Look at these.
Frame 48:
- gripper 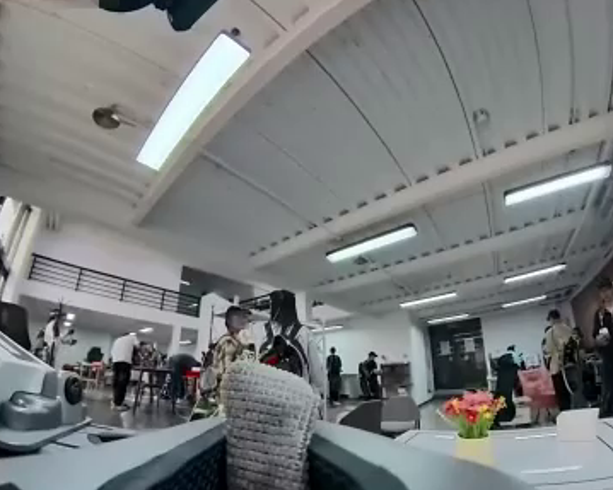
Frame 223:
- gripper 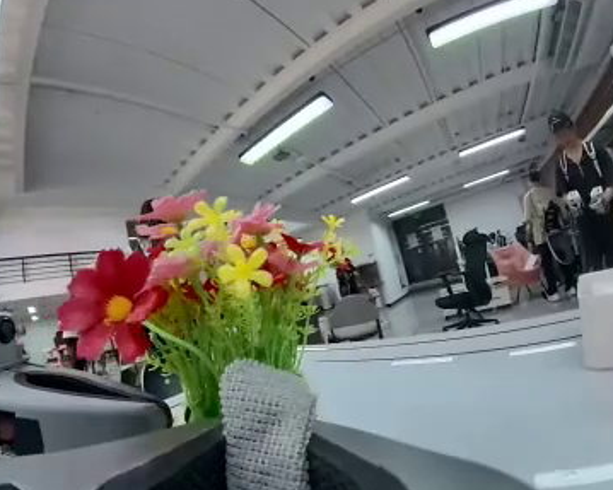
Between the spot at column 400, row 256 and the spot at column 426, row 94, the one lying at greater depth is the spot at column 400, row 256.
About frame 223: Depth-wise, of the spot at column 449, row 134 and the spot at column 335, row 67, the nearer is the spot at column 335, row 67.
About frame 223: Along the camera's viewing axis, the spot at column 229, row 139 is 280 centimeters out.
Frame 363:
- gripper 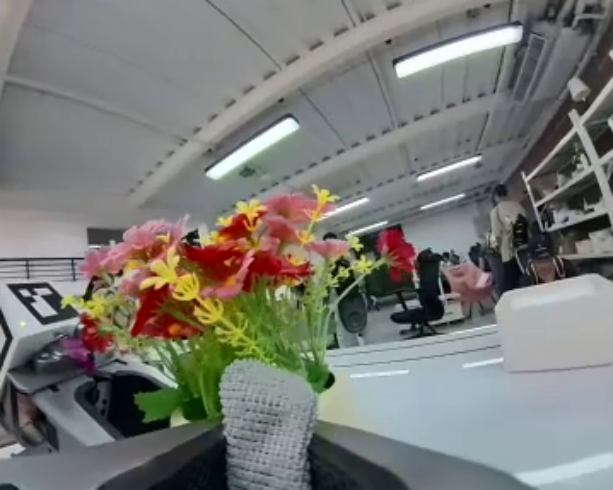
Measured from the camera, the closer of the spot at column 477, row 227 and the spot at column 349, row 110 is the spot at column 349, row 110.
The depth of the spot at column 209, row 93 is 226 centimeters.
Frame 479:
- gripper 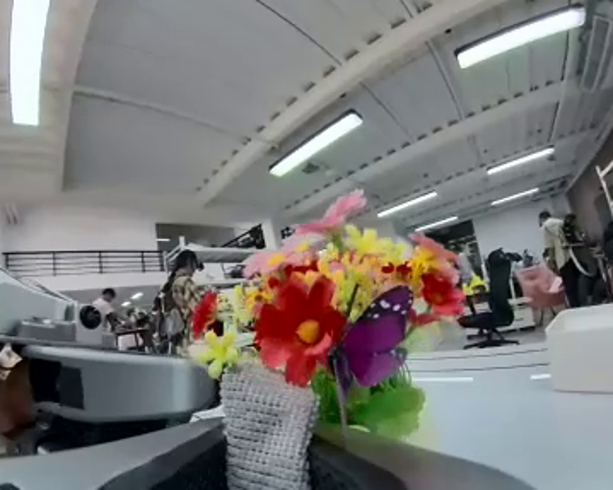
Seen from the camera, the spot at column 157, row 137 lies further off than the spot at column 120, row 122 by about 42 centimeters.
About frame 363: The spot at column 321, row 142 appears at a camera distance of 375 centimeters.
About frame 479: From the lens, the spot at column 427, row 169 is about 485 centimeters away.
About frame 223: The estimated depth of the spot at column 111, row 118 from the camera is 201 centimeters.
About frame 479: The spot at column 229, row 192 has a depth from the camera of 408 centimeters.
